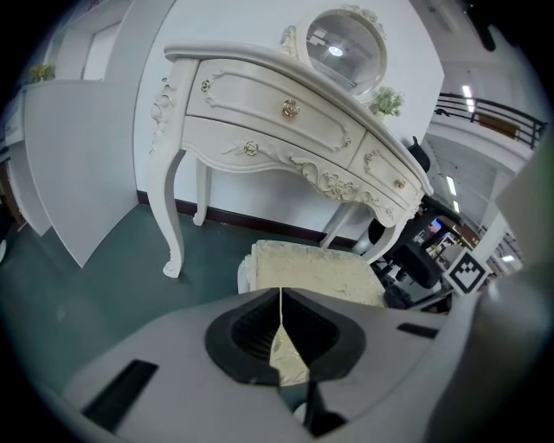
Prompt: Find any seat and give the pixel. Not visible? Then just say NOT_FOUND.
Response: (315,270)

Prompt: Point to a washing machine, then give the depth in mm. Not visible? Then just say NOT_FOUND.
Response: NOT_FOUND

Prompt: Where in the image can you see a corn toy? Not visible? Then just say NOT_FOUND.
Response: NOT_FOUND

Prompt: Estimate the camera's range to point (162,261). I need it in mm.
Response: 491

